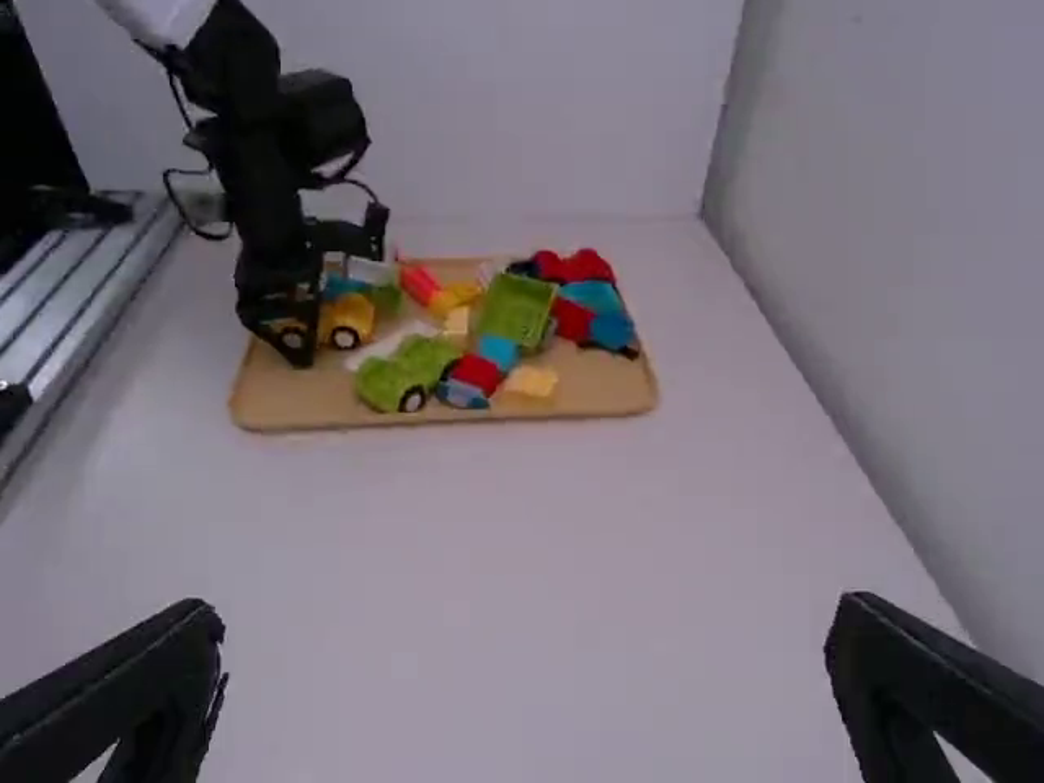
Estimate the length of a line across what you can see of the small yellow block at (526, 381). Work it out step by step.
Real size ≈ 4.2 cm
Endpoints: (508, 379), (555, 385)
Apparent size = √((555 − 508)² + (385 − 379)²) = 47 px
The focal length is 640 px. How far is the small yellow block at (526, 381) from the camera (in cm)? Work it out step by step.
Depth = focal length × real size ÷ apparent size = 640 × 4.2 ÷ 47 = 57.2 cm
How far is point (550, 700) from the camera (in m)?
0.379
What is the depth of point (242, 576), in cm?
43.3
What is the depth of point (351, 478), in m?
0.501
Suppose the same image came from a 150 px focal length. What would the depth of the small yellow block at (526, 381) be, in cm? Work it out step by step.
Depth = focal length × real size ÷ apparent size = 150 × 4.2 ÷ 47 = 13.4 cm
